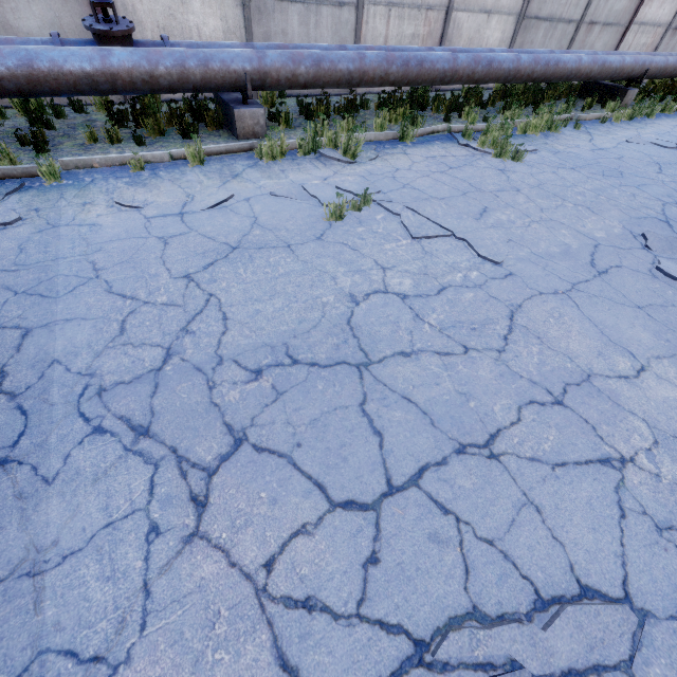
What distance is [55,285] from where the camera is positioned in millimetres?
3234

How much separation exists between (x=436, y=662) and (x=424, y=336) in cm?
216

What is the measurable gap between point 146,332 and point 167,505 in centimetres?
152

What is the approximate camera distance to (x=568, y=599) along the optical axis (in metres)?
1.78

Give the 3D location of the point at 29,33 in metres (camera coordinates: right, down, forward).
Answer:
(-5.79, -5.71, 6.34)

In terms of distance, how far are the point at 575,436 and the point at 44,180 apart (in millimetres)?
6734

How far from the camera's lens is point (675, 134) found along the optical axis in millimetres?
9008

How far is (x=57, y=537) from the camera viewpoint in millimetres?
1822

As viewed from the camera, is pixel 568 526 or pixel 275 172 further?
pixel 275 172

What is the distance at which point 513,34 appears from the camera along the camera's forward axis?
10797 millimetres

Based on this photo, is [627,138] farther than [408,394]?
Yes

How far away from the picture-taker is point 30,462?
2.08m

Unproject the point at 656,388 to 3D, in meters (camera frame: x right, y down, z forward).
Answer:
(2.66, 0.42, 2.83)

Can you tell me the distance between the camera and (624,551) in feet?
6.42

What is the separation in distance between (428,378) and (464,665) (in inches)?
66.3

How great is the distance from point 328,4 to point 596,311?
9466 mm

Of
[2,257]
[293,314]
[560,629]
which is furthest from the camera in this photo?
[2,257]

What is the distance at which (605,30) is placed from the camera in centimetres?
1227

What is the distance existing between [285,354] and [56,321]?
201cm

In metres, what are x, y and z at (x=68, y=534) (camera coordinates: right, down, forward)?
(-1.47, 1.06, 1.84)

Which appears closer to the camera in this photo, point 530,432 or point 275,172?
point 530,432

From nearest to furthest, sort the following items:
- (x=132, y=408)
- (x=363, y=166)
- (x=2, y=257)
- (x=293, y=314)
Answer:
(x=132, y=408) → (x=293, y=314) → (x=2, y=257) → (x=363, y=166)

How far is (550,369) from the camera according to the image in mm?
2898
